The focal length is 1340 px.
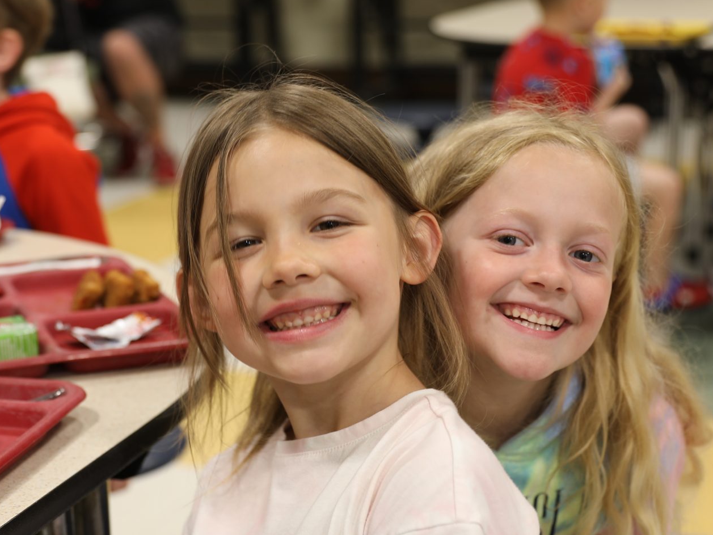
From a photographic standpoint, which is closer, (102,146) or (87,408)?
(87,408)

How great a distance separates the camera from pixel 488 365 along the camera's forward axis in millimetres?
1372

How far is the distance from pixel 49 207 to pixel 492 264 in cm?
117

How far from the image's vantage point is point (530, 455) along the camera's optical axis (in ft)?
4.54

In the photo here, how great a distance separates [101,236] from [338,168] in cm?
128

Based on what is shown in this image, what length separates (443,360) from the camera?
4.18 ft

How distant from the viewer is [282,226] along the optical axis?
1.11 m

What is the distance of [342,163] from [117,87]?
5198 mm

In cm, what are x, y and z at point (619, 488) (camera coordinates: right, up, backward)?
(27, -23, -141)

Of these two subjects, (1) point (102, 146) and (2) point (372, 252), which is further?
(1) point (102, 146)

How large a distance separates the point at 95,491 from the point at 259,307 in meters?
0.42

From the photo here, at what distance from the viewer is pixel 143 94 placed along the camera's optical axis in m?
6.07

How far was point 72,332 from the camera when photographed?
1.52 m

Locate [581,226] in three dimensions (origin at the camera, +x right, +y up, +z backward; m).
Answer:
(0.22, 0.04, -1.34)

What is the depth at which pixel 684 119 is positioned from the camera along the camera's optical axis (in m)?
7.06

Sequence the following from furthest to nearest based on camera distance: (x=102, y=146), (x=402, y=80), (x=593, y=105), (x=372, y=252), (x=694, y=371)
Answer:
(x=402, y=80) → (x=102, y=146) → (x=593, y=105) → (x=694, y=371) → (x=372, y=252)

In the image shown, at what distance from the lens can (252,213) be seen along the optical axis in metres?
1.12

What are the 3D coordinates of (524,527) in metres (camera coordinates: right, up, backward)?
(0.13, -0.21, -1.07)

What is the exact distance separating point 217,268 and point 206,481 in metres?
0.23

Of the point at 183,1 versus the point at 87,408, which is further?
the point at 183,1

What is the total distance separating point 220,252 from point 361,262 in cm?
12

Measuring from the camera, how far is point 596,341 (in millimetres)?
1432

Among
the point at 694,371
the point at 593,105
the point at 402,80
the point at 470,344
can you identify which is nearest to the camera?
the point at 470,344
